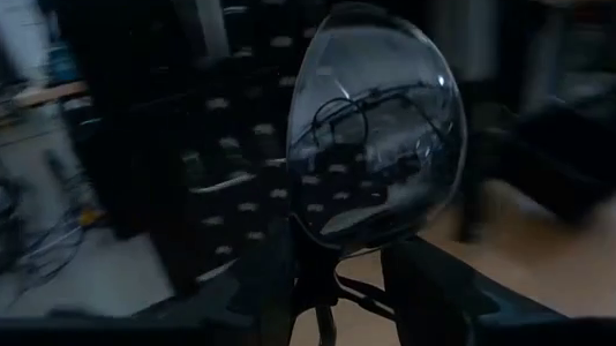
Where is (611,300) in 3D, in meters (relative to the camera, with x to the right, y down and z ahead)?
(0.237, 0.099, 0.292)

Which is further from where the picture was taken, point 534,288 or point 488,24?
point 534,288

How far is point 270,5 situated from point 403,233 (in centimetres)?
24.3

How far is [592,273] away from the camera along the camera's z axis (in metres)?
0.317

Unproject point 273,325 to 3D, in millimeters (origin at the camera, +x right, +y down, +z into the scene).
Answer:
(-7, 30, 73)

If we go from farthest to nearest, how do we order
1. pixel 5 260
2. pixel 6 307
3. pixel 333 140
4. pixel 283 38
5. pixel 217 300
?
pixel 5 260
pixel 6 307
pixel 283 38
pixel 333 140
pixel 217 300

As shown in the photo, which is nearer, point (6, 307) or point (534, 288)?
point (534, 288)

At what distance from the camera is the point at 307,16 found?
30.1 centimetres

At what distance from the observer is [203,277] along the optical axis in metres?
0.334

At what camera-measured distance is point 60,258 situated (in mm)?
1784

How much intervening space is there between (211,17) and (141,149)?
4.28 inches

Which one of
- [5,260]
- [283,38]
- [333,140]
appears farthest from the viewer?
[5,260]

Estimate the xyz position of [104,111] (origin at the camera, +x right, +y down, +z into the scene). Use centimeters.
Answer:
(-14.0, -4.3, 25.3)

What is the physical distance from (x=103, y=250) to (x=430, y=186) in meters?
2.031

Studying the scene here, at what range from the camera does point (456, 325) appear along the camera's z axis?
64mm

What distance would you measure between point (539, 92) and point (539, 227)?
0.626 feet

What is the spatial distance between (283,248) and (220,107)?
0.226m

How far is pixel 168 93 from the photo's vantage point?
27.1 cm

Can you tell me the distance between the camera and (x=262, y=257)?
0.080 metres

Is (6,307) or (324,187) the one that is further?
(6,307)

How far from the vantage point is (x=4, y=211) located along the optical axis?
213.3 centimetres

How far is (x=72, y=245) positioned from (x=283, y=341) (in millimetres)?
2195

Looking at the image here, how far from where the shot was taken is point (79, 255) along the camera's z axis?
179.4 centimetres
